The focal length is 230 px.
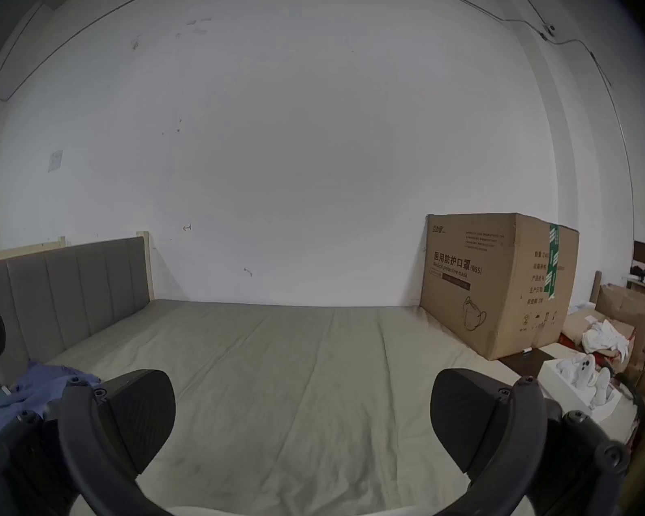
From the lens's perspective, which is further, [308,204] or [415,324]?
[308,204]

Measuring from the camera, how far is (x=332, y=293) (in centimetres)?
115.8

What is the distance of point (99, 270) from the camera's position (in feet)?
2.102

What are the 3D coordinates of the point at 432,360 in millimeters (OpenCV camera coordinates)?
(361, 325, 646)

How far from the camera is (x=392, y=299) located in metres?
1.191

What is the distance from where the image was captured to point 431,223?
1128 mm

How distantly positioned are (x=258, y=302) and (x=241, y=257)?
248mm

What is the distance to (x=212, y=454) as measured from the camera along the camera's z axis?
28.1cm

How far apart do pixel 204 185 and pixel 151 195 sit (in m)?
0.340

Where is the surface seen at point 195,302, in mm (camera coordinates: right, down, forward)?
(-667, 235, 1077)

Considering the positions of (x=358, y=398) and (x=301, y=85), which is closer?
(x=358, y=398)

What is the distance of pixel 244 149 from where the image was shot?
1022 millimetres

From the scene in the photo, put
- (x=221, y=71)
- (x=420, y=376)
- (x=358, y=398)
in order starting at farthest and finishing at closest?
(x=221, y=71)
(x=420, y=376)
(x=358, y=398)

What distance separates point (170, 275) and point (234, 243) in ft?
1.390

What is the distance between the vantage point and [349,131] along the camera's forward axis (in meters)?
1.044

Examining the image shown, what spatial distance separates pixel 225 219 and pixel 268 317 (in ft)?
1.726

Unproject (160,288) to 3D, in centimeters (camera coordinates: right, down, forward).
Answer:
(-90.8, 17.1, 107.6)

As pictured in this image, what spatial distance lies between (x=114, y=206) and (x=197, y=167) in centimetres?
62.5

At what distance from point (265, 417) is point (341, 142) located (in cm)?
113.8

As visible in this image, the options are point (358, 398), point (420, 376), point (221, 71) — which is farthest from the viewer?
point (221, 71)

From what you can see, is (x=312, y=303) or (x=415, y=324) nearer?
(x=415, y=324)

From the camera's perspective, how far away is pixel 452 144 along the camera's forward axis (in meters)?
1.080

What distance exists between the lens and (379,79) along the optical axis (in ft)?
3.286
